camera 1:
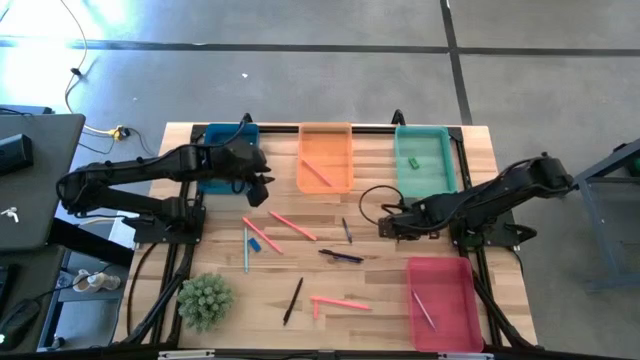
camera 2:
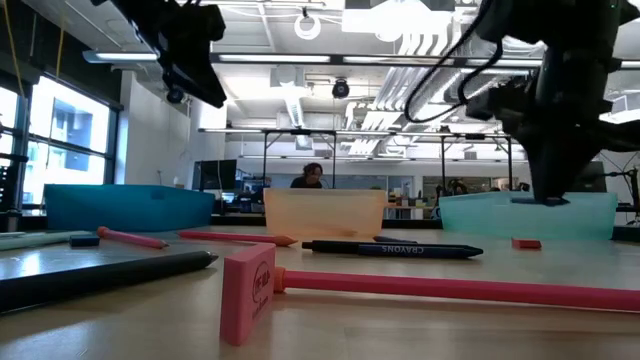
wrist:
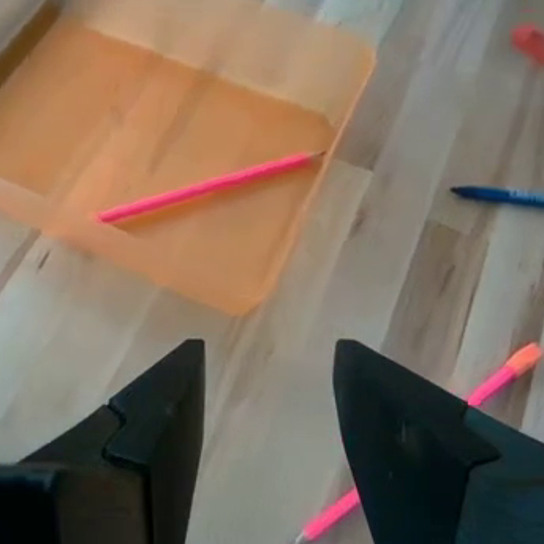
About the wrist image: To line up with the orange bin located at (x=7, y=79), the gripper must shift left.
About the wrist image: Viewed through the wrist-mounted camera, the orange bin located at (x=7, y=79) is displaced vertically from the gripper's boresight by 64 millimeters up.
